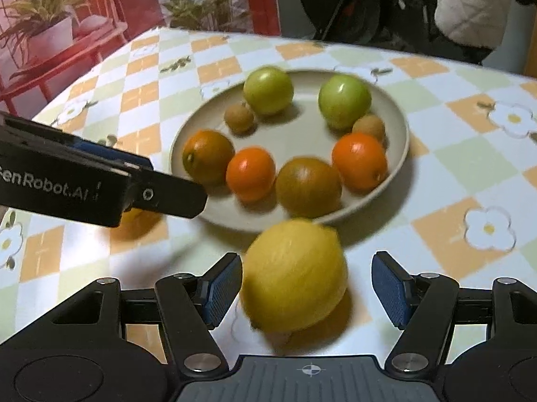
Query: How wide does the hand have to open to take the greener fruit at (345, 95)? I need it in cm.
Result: 4.5 cm.
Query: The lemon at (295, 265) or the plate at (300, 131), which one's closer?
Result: The lemon.
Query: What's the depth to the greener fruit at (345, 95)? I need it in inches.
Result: 11.2 in.
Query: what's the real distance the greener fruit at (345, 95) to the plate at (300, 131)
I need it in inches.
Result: 2.2 in.
